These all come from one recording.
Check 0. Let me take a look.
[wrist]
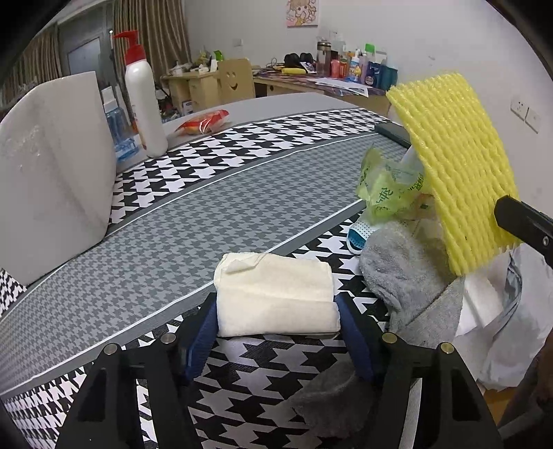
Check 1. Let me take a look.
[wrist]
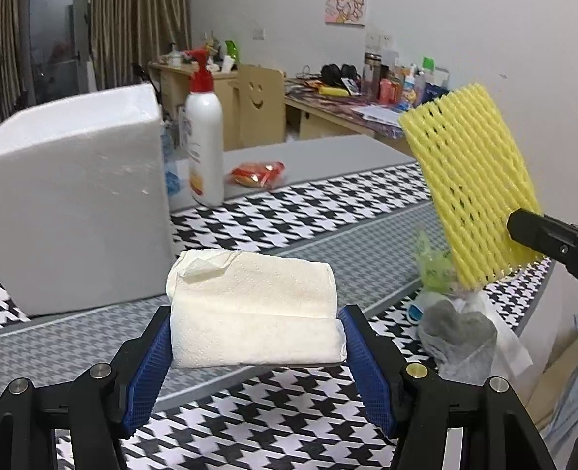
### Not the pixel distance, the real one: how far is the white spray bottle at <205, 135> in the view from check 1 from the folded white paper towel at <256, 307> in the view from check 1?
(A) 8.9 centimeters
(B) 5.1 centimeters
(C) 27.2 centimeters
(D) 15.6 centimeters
C

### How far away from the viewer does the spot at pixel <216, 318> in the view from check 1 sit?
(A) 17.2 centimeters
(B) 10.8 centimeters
B

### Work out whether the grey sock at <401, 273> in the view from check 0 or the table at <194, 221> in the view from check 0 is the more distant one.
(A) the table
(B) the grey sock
A

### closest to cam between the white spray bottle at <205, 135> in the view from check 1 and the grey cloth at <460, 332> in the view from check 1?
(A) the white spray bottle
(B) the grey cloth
B

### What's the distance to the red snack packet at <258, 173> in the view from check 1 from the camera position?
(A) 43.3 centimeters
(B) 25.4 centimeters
A

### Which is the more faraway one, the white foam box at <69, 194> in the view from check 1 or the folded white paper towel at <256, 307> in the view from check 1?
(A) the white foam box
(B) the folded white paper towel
A

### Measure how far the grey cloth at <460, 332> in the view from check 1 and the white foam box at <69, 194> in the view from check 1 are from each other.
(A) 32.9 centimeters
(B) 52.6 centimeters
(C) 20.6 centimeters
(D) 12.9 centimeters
A

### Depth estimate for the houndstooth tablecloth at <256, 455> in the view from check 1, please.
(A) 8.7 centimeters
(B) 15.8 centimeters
B

